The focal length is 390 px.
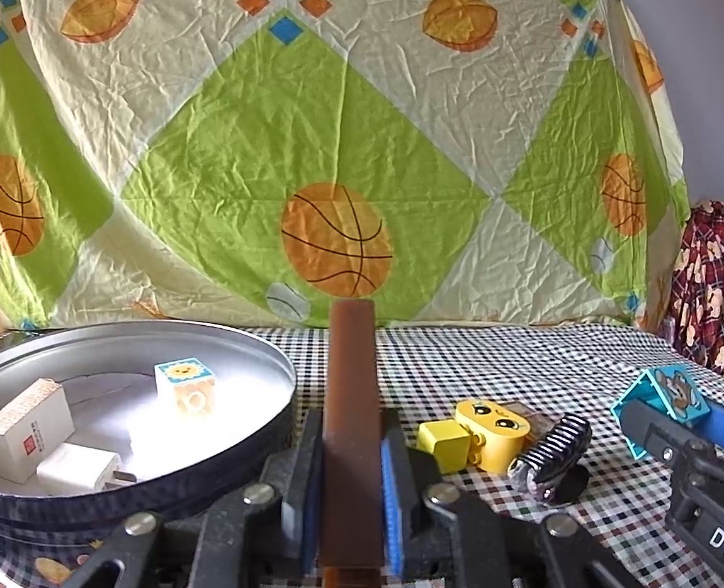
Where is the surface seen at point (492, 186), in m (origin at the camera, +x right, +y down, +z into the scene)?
(0.199, -0.166, 0.549)

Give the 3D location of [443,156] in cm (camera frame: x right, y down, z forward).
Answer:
(11.8, -19.9, 52.4)

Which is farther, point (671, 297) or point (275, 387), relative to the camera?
point (671, 297)

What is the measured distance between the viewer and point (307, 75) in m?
0.463

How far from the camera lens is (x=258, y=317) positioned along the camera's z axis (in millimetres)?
546

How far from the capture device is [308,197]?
498mm

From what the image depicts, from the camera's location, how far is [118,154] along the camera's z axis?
1.413ft

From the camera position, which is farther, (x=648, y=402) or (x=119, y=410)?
(x=119, y=410)

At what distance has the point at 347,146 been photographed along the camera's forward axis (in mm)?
494

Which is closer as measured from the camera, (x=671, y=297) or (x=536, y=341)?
(x=536, y=341)

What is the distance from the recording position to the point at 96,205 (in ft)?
1.470

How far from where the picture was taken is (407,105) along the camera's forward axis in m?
0.499

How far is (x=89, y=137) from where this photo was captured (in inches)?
16.28

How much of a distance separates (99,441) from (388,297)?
16.57 inches

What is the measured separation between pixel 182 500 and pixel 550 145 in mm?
667

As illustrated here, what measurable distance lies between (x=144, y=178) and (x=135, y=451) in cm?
37.9

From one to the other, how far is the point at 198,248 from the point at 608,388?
554 mm

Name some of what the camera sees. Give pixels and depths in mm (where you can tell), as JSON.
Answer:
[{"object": "white charger", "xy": [80, 469], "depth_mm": 160}, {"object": "black ridged clip", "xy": [552, 453], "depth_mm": 194}, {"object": "pictured cube", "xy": [185, 387], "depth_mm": 217}, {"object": "white box", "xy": [26, 434]}, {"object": "brown comb", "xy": [352, 397], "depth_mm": 112}, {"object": "round dark tin", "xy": [67, 516], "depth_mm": 91}]
